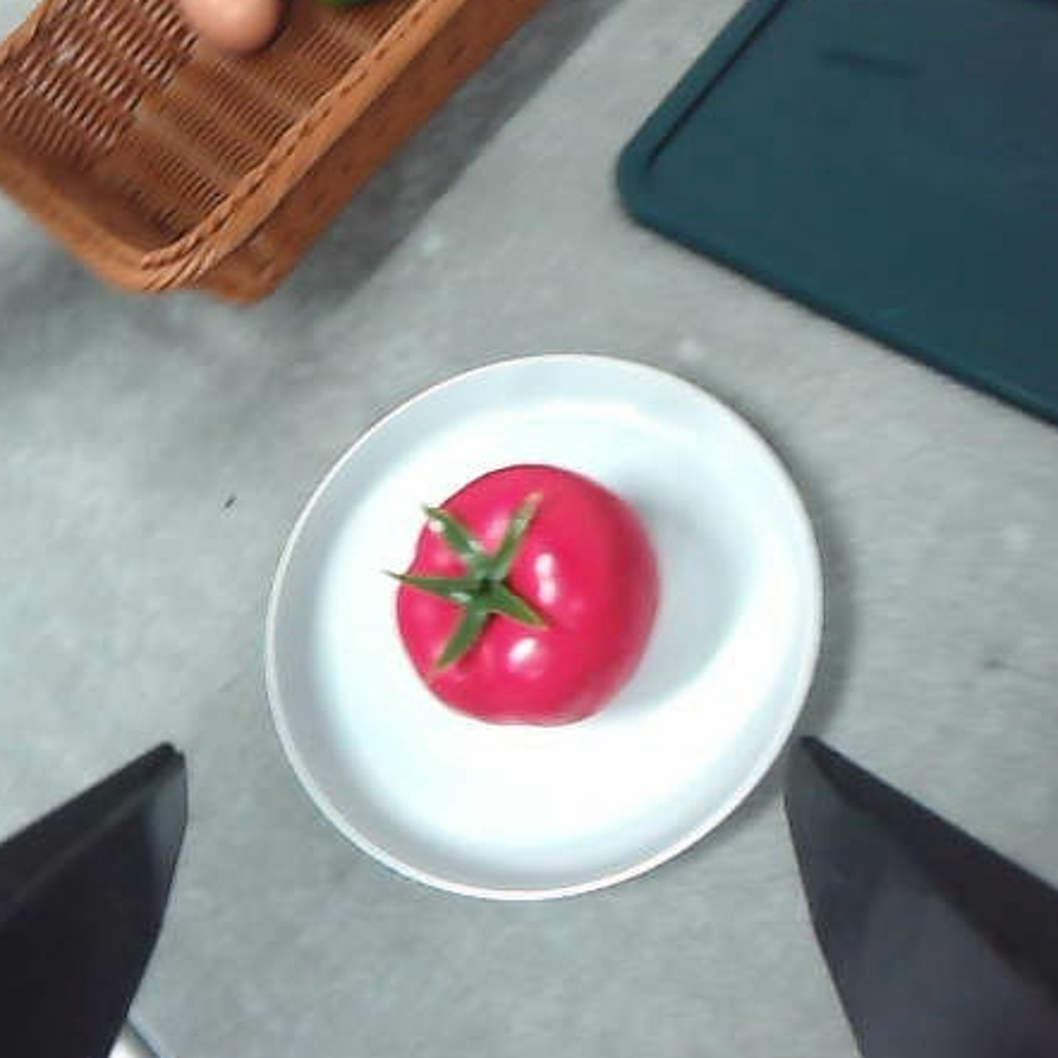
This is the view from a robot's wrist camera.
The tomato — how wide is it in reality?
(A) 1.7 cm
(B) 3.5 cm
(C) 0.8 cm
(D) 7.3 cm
(D) 7.3 cm
